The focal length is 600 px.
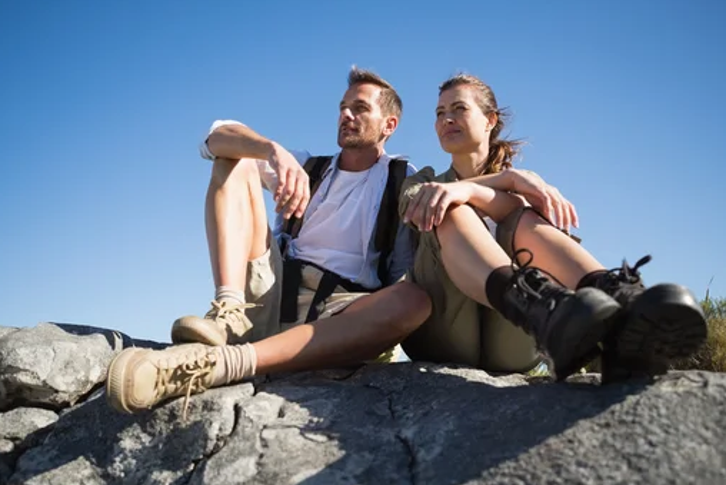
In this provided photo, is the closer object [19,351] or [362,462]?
[362,462]

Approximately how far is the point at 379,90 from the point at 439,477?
3.04 m

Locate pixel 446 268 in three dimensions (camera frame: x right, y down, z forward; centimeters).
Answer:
(37, 11, 267)

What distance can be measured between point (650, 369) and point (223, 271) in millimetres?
2026

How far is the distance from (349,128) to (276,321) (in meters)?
1.47

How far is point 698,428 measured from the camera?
1.88 meters

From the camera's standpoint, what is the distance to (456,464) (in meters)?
2.00

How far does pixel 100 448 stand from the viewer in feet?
8.92

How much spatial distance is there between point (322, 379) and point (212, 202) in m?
1.14

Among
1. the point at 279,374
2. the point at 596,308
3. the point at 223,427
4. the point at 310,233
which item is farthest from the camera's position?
the point at 310,233

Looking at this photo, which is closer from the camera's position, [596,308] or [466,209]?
[596,308]

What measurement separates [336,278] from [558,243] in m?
1.40

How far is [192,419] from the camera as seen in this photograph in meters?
2.55

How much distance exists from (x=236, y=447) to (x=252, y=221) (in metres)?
1.37

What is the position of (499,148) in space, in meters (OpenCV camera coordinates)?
(0.87, -0.60, 3.79)

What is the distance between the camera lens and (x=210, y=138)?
3425 mm

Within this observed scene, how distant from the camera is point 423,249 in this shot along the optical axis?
299 cm

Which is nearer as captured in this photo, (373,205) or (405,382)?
(405,382)

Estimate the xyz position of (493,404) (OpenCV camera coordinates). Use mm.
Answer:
(497, 613, 2290)

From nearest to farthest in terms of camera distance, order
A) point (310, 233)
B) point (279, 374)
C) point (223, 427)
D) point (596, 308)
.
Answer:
1. point (596, 308)
2. point (223, 427)
3. point (279, 374)
4. point (310, 233)

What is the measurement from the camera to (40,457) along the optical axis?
2839mm

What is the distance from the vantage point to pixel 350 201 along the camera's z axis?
3864mm

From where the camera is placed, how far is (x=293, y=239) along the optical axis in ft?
12.6
